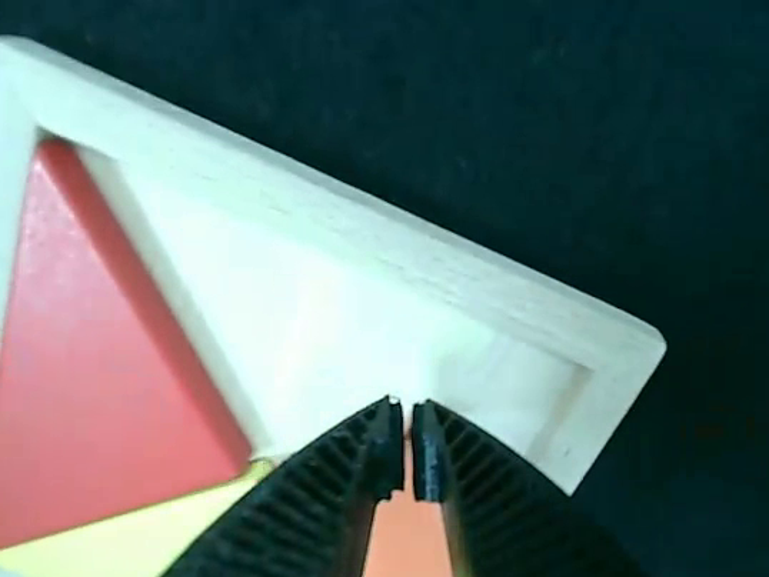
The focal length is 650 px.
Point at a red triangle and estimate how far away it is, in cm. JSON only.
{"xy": [100, 344], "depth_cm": 13.2}
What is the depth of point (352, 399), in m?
0.139
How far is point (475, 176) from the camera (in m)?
0.116
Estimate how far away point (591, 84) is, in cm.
10.9
